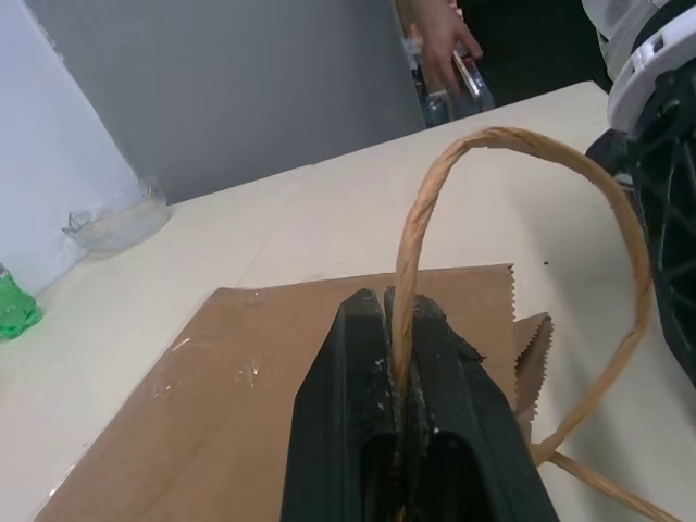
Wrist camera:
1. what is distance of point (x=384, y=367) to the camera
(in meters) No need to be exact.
about 0.07 meters
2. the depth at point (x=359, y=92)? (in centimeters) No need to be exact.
about 83 centimeters
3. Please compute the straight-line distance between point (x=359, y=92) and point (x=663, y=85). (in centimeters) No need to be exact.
about 78 centimeters
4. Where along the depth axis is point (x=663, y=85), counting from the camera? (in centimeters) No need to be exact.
about 11 centimeters
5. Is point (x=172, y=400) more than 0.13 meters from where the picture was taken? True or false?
true
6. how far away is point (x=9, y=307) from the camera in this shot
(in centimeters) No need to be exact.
about 52 centimeters
